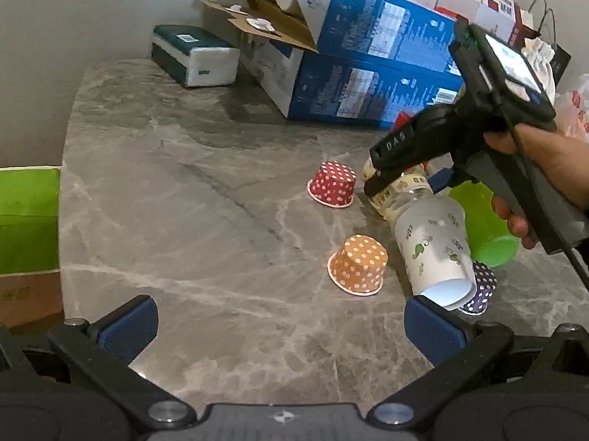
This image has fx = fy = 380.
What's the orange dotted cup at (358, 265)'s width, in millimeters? around 48 mm
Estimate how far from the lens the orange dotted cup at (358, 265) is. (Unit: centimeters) around 28.8 cm
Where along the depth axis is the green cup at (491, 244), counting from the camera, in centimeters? around 33.4 cm
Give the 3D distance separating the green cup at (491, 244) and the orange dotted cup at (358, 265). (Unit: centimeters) around 15.5 cm
